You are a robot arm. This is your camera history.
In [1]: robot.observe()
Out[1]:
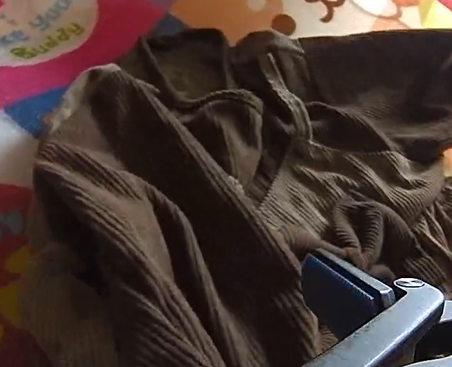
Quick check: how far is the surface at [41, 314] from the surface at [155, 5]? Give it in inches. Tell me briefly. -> 12.2 inches or so.
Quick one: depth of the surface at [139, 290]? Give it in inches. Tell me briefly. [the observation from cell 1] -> Roughly 7.5 inches from the viewpoint.
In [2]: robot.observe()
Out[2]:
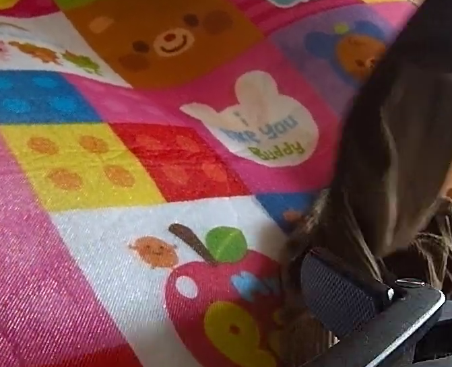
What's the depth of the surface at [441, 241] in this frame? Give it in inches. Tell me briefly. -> The camera is 15.4 inches from the surface at [441, 241].
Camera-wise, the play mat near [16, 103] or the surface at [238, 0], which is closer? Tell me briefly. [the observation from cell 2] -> The play mat near [16, 103] is in front.
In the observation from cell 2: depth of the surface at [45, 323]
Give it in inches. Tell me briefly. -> That's 8.6 inches.
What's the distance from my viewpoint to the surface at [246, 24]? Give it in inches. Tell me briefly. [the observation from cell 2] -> Looks like 24.1 inches.
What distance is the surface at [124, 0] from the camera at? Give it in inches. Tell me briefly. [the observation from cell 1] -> 16.8 inches from the camera.
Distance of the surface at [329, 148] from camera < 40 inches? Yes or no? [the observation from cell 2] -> Yes
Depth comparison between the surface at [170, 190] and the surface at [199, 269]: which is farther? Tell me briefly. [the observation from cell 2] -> The surface at [170, 190] is further away.
